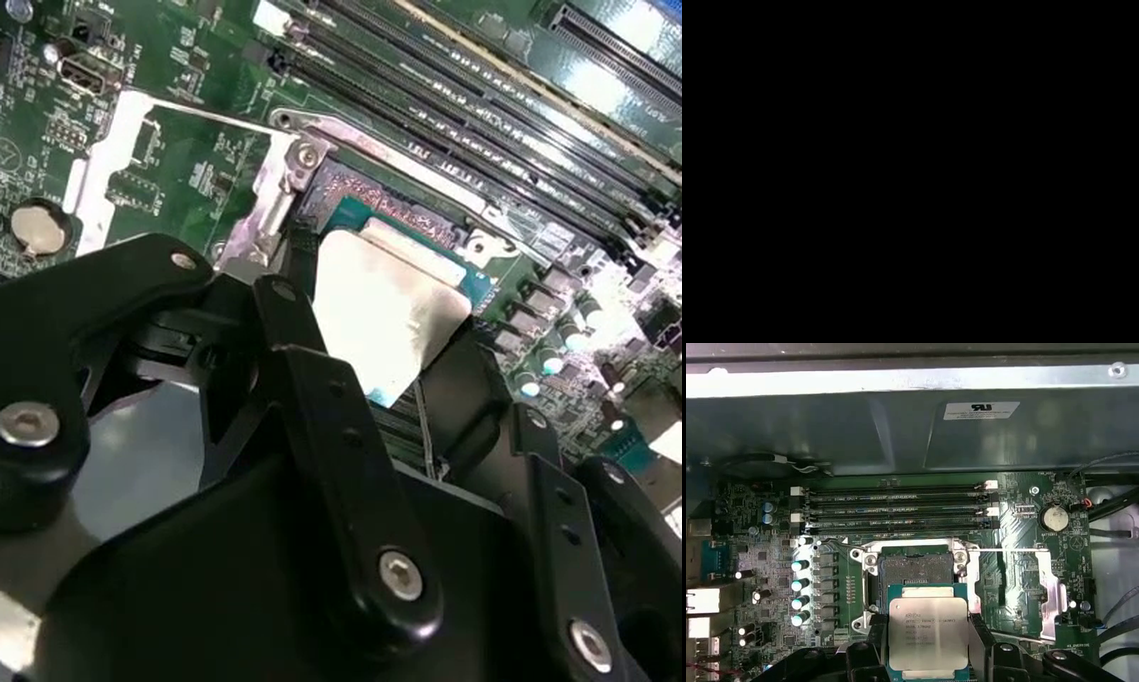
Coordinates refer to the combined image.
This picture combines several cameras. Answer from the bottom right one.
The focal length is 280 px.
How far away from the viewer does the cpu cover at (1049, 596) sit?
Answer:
Roughly 17.8 centimeters.
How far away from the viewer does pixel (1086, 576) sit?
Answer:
Roughly 22.5 centimeters.
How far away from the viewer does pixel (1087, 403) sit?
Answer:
Roughly 11.5 centimeters.
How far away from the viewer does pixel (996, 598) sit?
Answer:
Roughly 22.2 centimeters.
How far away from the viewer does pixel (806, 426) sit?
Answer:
Roughly 13.5 centimeters.
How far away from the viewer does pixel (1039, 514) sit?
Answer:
Roughly 22.8 centimeters.
